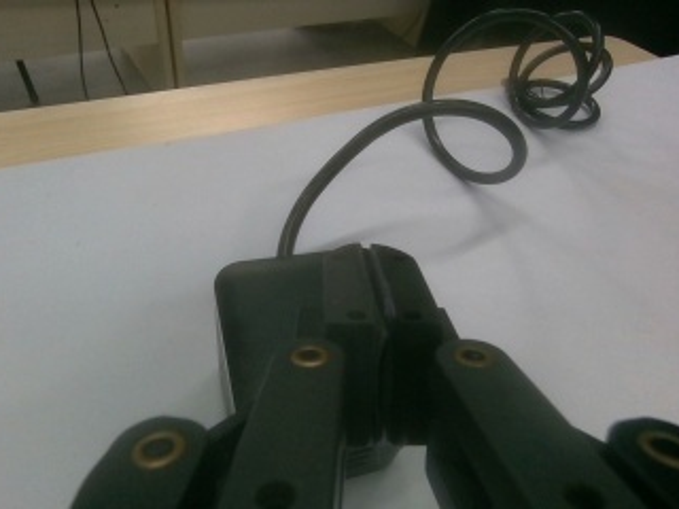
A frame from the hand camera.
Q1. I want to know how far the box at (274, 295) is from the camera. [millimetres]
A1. Somewhere near 142 mm.

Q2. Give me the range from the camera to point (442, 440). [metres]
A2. About 0.073 m.

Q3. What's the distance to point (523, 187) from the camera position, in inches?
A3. The depth is 11.9 in.

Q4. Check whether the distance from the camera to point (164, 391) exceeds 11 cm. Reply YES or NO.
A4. YES.

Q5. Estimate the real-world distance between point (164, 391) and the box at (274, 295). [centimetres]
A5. approx 7.2 cm

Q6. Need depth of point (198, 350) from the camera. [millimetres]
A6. Around 190 mm.

